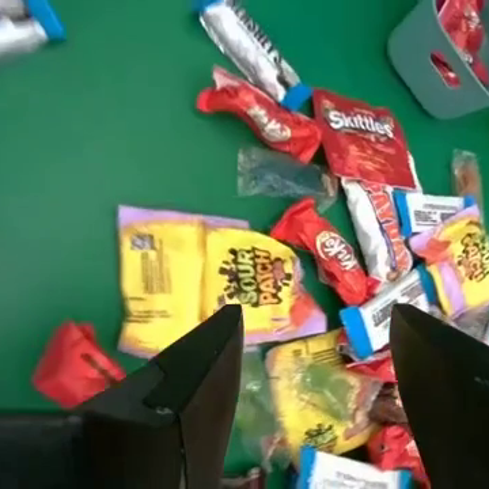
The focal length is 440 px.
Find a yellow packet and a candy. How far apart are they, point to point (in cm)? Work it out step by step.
Yellow packet: pixel (313, 425), depth ≈ 26.8 cm
Candy: pixel (288, 131), depth ≈ 27.7 cm
Offset across the image ≈ 18.3 cm
Depth offset = 27.7 − 26.8 = 0.9 cm
Distance = √(offset across the image² + depth offset²) = √(18.3² + 0.9²) = 18.3 cm
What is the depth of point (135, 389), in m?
0.07
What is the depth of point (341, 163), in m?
0.30
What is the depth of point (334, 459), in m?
0.26
